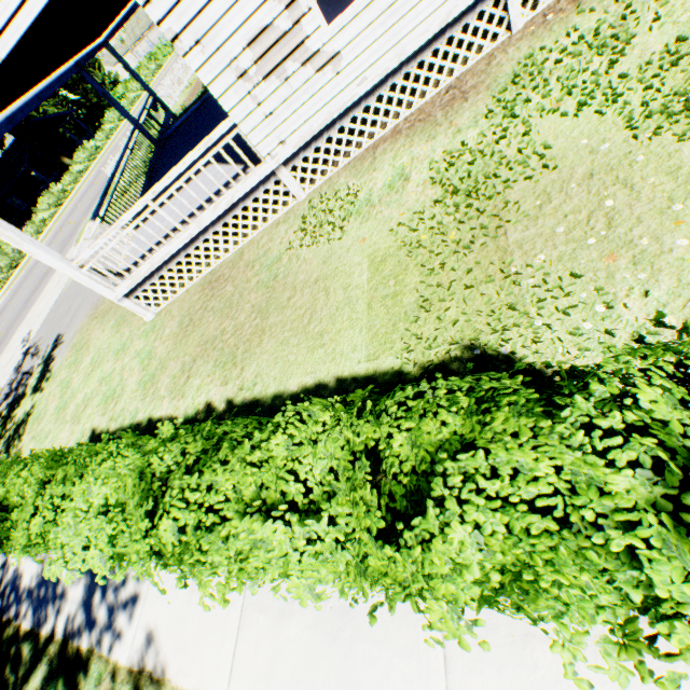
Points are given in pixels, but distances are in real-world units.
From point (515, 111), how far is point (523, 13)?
8.62 ft

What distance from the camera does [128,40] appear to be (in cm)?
7544

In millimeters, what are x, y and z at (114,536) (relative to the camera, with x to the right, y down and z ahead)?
(-1861, 1547, 2789)

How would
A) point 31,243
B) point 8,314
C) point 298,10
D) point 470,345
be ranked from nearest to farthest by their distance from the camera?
point 470,345
point 298,10
point 31,243
point 8,314

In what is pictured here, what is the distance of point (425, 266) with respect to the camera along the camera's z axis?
4.80m

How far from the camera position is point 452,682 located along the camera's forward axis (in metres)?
2.59

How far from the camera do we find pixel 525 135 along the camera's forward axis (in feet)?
16.2

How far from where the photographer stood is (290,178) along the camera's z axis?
7.29 meters

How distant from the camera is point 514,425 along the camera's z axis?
163 cm

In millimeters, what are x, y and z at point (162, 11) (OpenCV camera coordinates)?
(-2700, -4930, 5098)

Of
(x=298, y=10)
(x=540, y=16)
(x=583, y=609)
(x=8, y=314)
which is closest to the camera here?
(x=583, y=609)

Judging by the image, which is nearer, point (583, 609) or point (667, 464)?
point (583, 609)

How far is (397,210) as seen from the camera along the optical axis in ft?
18.8

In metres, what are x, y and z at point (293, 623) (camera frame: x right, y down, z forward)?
(-0.51, 2.75, 3.40)

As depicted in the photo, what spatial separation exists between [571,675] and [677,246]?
3.74m

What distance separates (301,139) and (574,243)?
5.28 m

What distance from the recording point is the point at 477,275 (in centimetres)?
430

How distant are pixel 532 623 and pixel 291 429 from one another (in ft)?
5.94

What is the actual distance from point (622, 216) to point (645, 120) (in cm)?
147

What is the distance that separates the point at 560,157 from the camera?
14.7 feet

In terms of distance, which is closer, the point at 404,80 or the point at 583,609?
the point at 583,609

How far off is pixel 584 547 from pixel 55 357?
15.1 meters

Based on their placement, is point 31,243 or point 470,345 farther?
point 31,243
